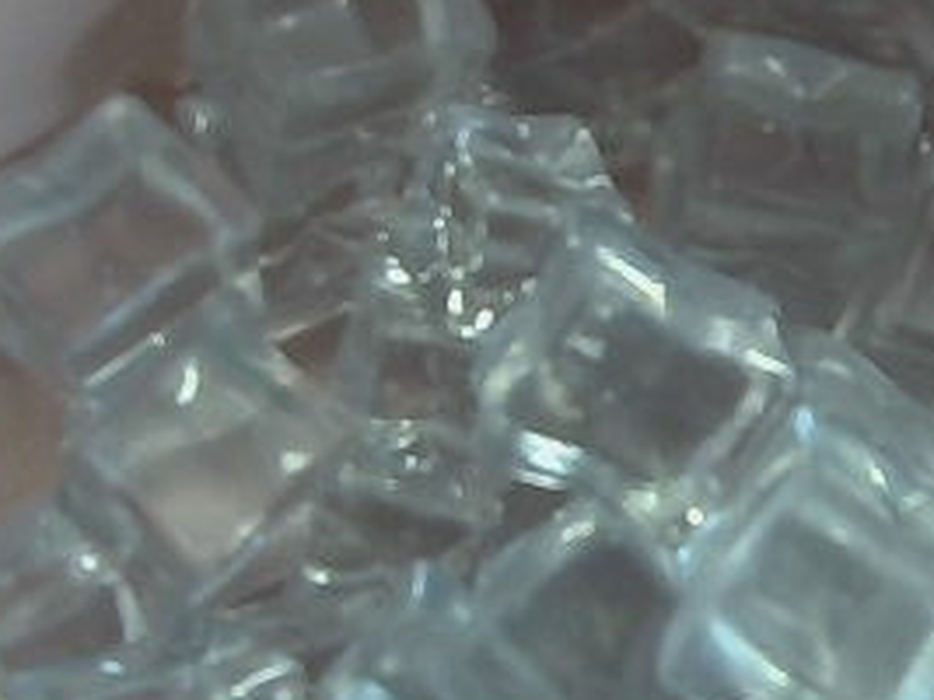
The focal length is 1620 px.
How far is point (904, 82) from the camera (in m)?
0.155
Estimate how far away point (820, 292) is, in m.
0.159
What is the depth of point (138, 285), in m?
0.163
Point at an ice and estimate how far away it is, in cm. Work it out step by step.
Position in the image: (85, 246)
Edge pixels: (50, 142), (151, 334)
Size in the image = sqrt((151 - 50)**2 + (334 - 142)**2) = 217 px
Physical size ~ 2.2 cm
Distance from the camera = focal length * physical size / size in the image = 1620 * 2.2 / 217 = 16.4 cm
